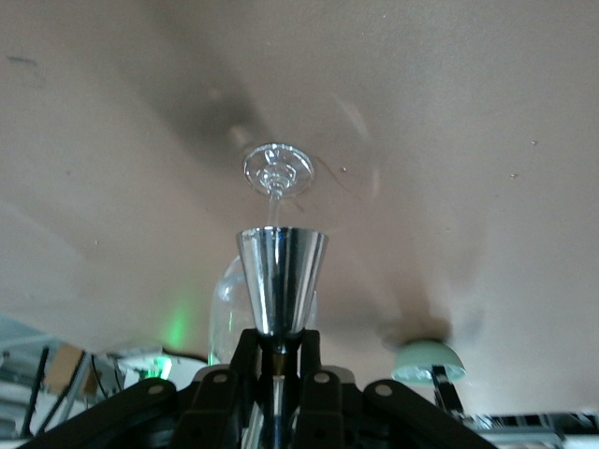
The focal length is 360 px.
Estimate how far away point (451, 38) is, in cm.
24.8
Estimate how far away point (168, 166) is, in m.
0.355
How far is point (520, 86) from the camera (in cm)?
27.4
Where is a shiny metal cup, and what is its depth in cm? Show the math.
Location: (282, 257)
Edge pixels: (258, 331), (284, 227)
Span in the image = sqrt((284 - 258)**2 + (331 - 227)**2) = 107 px
True span ~ 4.4 cm
Depth = focal length * true span / span in the image = 360 * 4.4 / 107 = 14.8 cm
